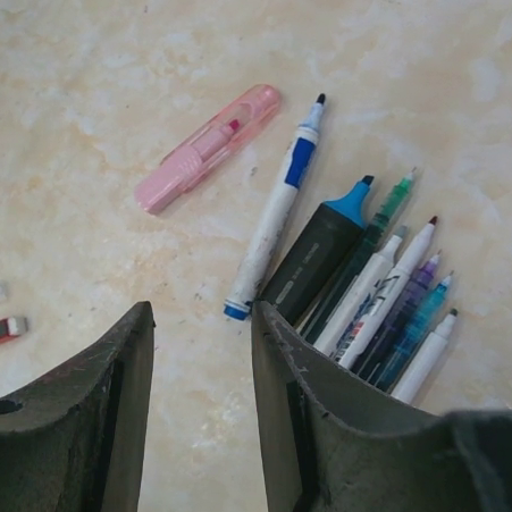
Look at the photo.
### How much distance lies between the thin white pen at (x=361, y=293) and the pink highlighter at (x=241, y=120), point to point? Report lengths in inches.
5.0 inches

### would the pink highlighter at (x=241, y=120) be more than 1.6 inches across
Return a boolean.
false

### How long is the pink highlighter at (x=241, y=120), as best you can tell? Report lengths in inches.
4.3 inches

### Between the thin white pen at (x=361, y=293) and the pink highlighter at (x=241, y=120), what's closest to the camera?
the thin white pen

